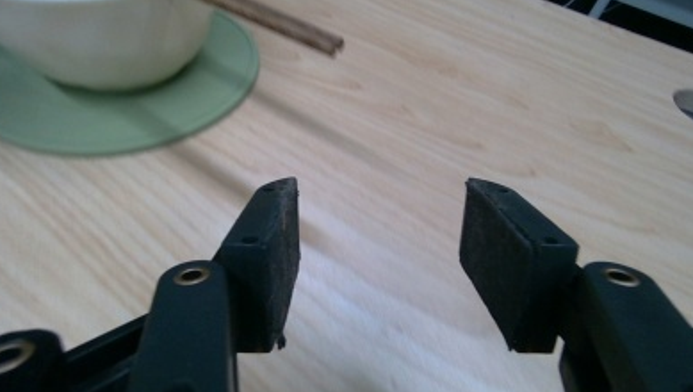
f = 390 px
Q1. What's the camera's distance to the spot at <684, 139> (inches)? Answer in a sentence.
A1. From the viewpoint of this photo, the spot at <684, 139> is 9.9in away.

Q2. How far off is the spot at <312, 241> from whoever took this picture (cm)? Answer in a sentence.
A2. In this image, the depth of the spot at <312, 241> is roughly 17.5cm.

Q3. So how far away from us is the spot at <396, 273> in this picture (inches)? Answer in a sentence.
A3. In camera coordinates, the spot at <396, 273> has a depth of 6.6in.

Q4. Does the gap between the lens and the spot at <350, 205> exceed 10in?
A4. no

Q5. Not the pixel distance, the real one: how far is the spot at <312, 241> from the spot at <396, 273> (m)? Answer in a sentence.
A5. The vector from the spot at <312, 241> to the spot at <396, 273> has a length of 0.040m.

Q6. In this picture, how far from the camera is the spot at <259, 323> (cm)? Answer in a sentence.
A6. From the lens, the spot at <259, 323> is about 7.7cm away.

